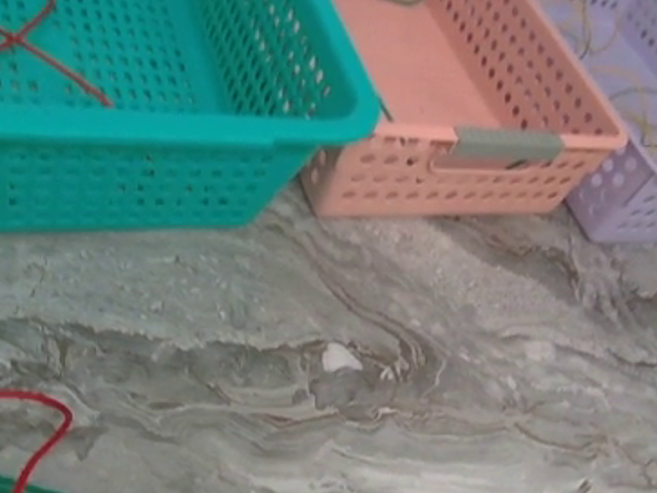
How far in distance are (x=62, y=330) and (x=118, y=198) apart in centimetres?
6.6

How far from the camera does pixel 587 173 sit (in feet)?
1.623

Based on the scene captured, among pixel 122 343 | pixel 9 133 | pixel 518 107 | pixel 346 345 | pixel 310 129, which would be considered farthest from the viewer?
pixel 518 107

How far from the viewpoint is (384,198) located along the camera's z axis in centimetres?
43.4

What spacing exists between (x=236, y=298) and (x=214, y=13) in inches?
8.32

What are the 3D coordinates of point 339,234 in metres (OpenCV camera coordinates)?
(0.007, -0.007, 0.434)

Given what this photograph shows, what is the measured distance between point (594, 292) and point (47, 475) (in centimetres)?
35.5

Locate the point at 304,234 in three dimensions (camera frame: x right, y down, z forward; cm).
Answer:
(-1.3, -0.6, 42.5)

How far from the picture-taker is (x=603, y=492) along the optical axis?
1.204ft

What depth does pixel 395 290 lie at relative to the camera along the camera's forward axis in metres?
0.418

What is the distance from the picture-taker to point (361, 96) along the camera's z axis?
13.65 inches

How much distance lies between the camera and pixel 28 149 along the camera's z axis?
0.966ft

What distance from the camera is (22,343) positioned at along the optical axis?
0.327 m

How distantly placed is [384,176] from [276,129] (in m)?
0.117

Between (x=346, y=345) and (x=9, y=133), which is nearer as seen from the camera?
(x=9, y=133)

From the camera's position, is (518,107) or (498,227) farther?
(518,107)

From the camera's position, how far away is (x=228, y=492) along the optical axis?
30.8cm
